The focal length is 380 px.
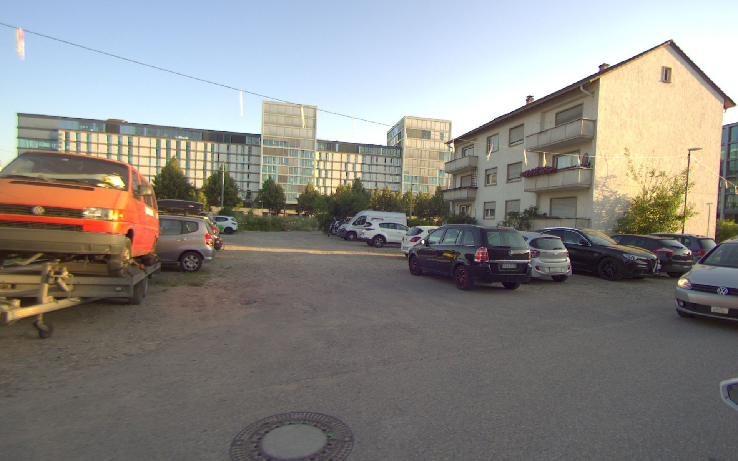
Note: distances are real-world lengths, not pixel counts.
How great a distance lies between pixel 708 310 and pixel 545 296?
2816mm

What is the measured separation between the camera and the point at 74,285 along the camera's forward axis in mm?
5211

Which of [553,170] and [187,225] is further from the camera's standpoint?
[553,170]

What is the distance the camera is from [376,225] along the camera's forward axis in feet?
76.8

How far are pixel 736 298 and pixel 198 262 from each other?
12.5 m

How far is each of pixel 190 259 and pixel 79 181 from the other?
5321 mm

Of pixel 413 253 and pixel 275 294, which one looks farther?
pixel 413 253

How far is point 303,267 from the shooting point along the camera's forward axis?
11.8m

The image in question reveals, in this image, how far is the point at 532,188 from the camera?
26425 millimetres

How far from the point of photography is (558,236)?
38.6 ft

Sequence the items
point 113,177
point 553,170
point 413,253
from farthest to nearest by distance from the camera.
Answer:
point 553,170 → point 413,253 → point 113,177

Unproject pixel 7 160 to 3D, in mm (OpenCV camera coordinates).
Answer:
(-5407, -1047, 5615)

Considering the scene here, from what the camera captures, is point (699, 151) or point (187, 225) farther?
point (699, 151)

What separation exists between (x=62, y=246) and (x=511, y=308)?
729 centimetres

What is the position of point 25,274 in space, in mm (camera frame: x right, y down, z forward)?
(-4556, 522, 4977)

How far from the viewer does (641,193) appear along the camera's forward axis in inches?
903

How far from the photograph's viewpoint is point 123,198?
231 inches

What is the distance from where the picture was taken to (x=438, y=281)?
1031 cm

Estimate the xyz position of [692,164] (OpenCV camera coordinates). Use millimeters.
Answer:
(20348, -4175, 24059)

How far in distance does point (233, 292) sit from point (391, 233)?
16.1 metres

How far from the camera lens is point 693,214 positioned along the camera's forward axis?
79.6 ft

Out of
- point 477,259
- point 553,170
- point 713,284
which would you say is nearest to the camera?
point 713,284

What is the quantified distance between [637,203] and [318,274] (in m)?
19.5
